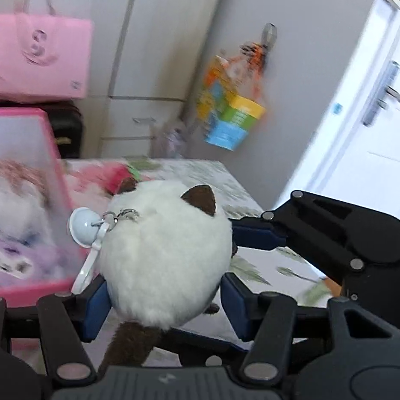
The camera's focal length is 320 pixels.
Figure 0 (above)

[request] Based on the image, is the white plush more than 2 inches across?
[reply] Yes
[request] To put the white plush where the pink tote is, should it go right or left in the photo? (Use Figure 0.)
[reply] Left
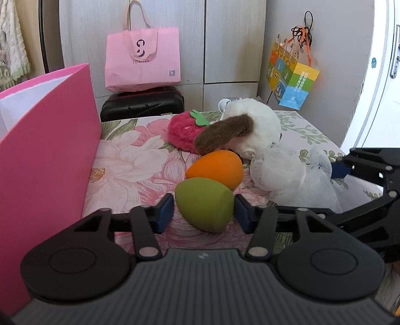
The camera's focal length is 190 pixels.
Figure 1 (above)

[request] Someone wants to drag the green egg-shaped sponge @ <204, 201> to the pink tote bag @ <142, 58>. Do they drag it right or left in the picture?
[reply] Left
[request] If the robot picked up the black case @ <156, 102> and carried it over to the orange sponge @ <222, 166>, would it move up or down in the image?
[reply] Down
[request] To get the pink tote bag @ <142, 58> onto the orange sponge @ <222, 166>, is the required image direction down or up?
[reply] Down
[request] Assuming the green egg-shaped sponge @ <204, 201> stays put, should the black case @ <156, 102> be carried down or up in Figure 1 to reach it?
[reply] Down
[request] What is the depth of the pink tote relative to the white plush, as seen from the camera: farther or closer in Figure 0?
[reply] Farther
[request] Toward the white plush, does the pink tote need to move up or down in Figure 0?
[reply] Down
